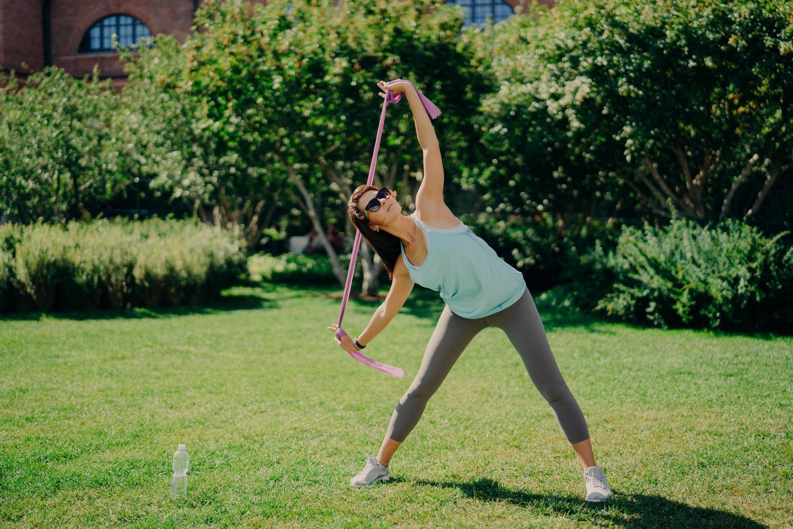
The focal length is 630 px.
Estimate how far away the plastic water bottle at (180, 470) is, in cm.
370.5
